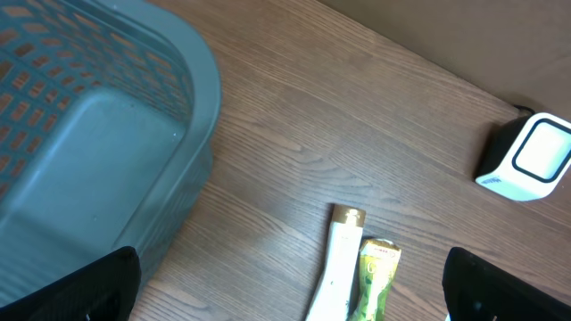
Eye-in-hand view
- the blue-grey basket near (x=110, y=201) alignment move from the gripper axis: Left by 26 cm, down by 17 cm.
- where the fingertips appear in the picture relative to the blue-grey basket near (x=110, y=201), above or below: Below.
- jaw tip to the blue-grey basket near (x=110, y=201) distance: 43 cm.
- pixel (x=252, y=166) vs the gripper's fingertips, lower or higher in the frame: Higher.
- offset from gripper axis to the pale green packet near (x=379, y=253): Right by 13 cm, down by 23 cm.
